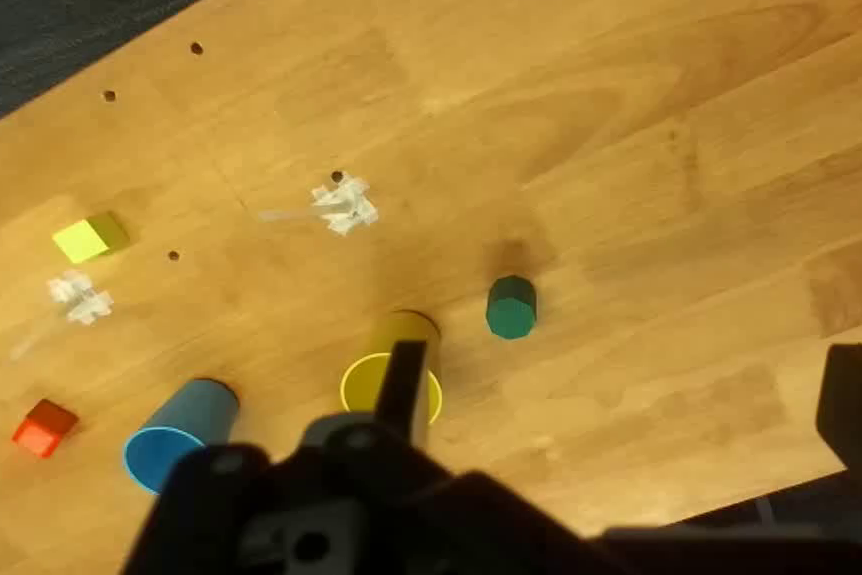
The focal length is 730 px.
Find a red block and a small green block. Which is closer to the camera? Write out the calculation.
Red block: pixel (46, 429), depth ~ 66.5 cm
Small green block: pixel (511, 310), depth ~ 56.3 cm
Depths: 56.3 < 66.5
Closer: small green block
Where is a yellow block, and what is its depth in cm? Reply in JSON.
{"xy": [90, 238], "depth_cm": 56.8}
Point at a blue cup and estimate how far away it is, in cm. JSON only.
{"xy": [187, 420], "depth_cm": 59.8}
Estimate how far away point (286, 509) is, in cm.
10.9
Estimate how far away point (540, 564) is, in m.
0.082
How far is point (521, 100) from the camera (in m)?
0.528
